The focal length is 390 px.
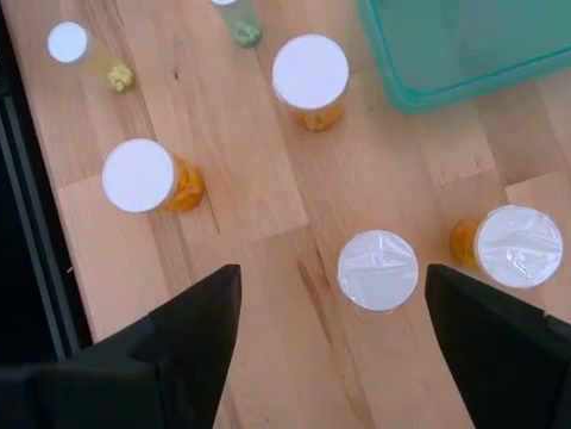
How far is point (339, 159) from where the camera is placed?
0.281 meters

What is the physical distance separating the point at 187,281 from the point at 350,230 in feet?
0.419

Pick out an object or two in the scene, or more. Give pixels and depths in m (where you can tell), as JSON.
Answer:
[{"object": "green bin", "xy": [485, 42], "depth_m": 0.270}, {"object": "orange bottle", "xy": [509, 246], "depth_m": 0.198}, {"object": "clear-capped bottle", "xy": [377, 271]}]

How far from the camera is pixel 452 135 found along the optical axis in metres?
0.270

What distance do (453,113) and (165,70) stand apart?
0.727ft

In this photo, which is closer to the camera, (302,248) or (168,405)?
(168,405)

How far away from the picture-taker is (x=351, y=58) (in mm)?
284

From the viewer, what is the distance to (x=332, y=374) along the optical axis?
27.2 centimetres

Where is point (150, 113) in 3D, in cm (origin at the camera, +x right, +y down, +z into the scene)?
(-10.5, -7.8, 30.4)

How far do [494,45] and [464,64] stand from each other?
0.084 feet

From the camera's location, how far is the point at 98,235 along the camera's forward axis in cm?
30.5

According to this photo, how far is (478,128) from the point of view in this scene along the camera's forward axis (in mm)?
267

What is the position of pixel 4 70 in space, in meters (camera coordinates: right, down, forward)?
(-0.224, -0.114, 0.315)

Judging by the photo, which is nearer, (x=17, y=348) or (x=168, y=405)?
(x=168, y=405)

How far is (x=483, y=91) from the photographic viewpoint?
0.825ft

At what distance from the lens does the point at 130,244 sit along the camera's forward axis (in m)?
0.300

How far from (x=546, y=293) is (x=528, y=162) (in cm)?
9.3

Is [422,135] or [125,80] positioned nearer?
[422,135]
